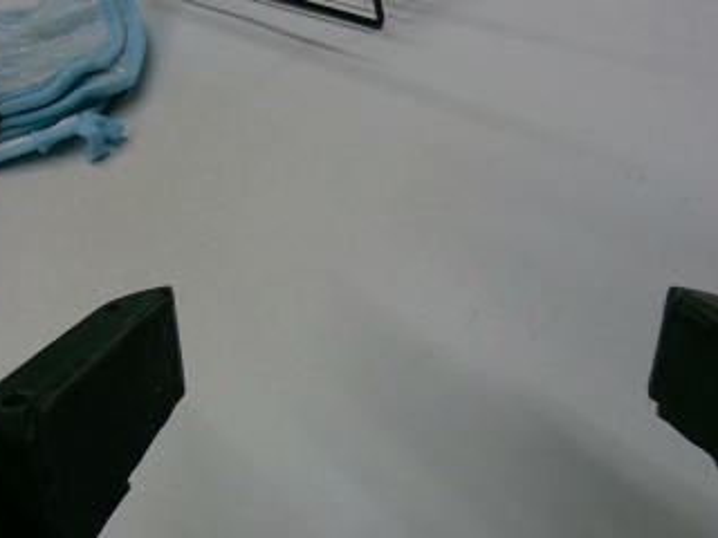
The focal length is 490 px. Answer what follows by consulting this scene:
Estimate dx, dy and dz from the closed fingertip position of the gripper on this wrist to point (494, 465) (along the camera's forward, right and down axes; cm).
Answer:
(1.3, 2.4, 4.4)

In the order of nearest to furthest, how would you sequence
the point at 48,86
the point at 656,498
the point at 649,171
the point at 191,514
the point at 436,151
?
the point at 656,498 → the point at 191,514 → the point at 649,171 → the point at 436,151 → the point at 48,86

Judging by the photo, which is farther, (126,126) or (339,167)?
(126,126)

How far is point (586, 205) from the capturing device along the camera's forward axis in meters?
0.168

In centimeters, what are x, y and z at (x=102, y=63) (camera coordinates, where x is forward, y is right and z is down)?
(26.6, -13.9, -11.1)

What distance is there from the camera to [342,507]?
0.127m

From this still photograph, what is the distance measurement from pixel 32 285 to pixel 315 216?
12.1 cm

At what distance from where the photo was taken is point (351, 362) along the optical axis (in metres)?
0.151

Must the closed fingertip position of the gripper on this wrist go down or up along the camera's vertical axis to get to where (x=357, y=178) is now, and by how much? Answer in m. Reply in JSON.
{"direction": "up", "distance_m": 0.044}

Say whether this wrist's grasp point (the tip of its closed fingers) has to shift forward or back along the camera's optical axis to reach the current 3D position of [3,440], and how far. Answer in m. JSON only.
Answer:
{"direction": "back", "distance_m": 0.057}

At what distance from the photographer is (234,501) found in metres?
0.134

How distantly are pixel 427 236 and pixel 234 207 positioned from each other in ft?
0.274

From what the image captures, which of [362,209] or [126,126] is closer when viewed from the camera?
[362,209]

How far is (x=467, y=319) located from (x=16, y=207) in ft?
0.735

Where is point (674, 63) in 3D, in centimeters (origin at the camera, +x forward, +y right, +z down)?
(20.1, 13.3, -8.7)

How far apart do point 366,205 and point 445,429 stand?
0.092 metres

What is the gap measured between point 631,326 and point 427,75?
5.95 inches

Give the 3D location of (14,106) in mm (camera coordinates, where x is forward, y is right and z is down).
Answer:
(253, -177, -84)

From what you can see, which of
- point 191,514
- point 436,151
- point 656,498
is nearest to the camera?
point 656,498

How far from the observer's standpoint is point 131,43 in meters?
0.282

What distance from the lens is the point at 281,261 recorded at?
0.182m

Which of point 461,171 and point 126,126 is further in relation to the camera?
point 126,126

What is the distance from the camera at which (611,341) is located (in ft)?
0.451

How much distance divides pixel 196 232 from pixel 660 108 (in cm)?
19.2

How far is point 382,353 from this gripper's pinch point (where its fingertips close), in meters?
0.044

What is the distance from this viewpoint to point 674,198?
16.2 centimetres

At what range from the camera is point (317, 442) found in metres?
0.139
